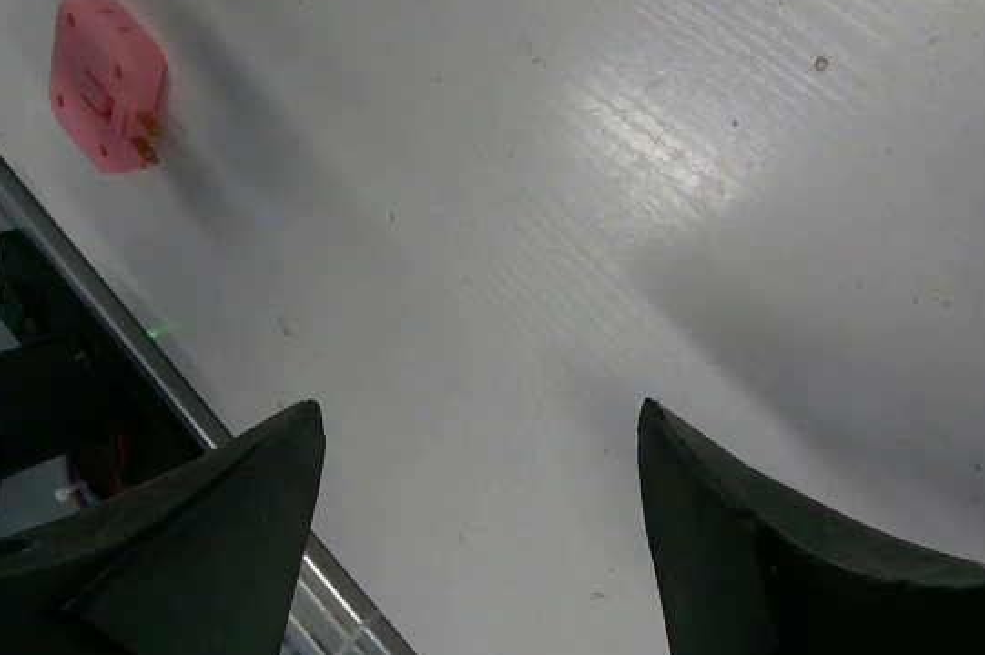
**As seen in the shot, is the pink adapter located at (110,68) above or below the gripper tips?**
above

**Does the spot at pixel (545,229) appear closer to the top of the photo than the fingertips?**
yes

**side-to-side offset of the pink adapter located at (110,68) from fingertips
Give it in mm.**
left by 157mm

